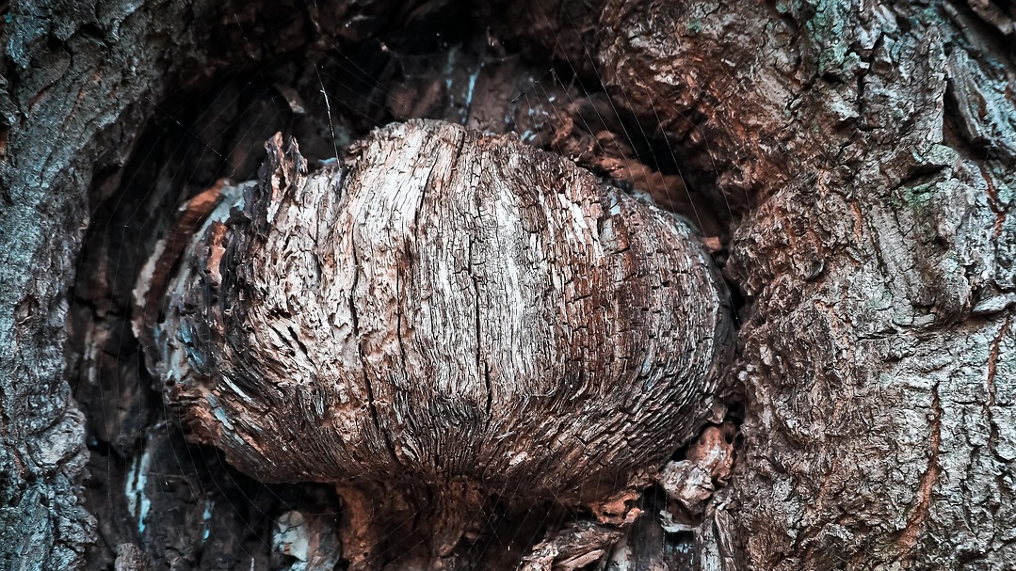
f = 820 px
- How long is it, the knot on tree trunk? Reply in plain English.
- Somewhere around 19.0 cm.
